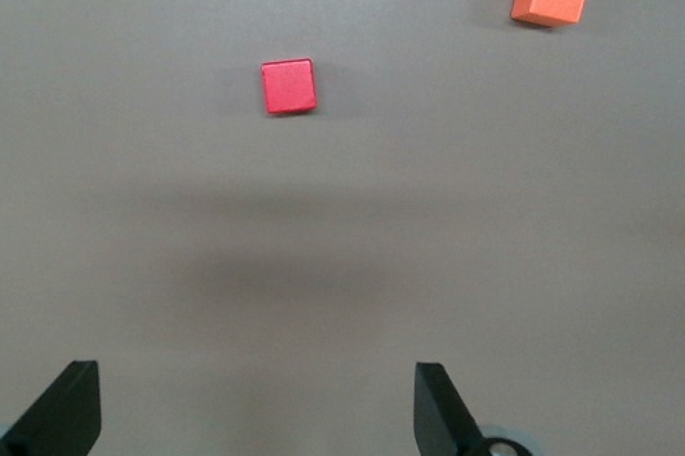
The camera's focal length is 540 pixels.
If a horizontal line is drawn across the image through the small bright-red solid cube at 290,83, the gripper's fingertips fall below it.
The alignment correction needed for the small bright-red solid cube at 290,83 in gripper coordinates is 0.7 centimetres to the right and 11.8 centimetres up.
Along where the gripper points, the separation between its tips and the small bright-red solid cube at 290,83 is 37.6 centimetres.
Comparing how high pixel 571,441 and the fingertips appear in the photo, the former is lower.
